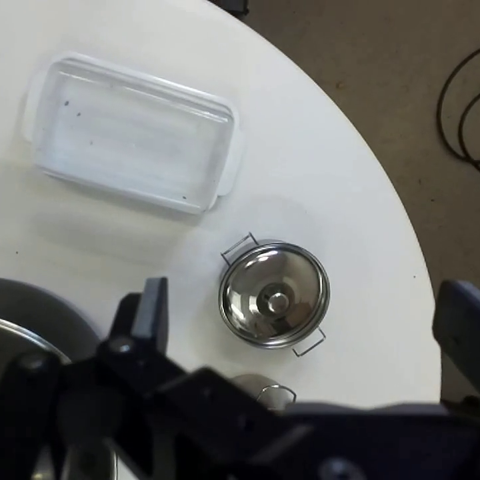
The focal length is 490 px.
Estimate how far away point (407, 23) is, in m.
1.095
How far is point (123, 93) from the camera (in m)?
0.415
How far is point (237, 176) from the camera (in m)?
0.440
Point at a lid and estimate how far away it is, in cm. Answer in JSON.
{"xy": [255, 283], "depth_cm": 43.8}
